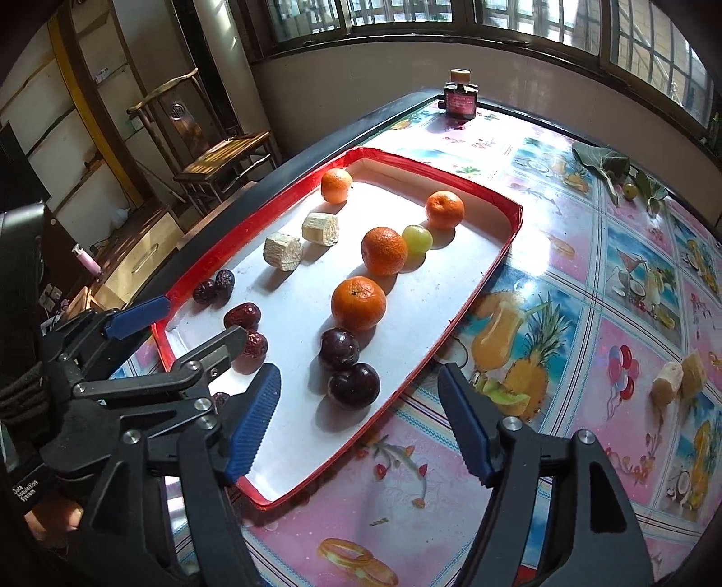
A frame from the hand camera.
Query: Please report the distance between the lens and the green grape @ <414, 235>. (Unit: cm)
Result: 21.3 centimeters
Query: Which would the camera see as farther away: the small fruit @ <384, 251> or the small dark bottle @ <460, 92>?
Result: The small dark bottle
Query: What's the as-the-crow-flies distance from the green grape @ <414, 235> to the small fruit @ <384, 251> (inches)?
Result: 1.4 inches
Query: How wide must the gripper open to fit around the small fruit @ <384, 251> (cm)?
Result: 3.4 centimeters
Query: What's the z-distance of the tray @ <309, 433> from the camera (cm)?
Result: 16.3 centimeters
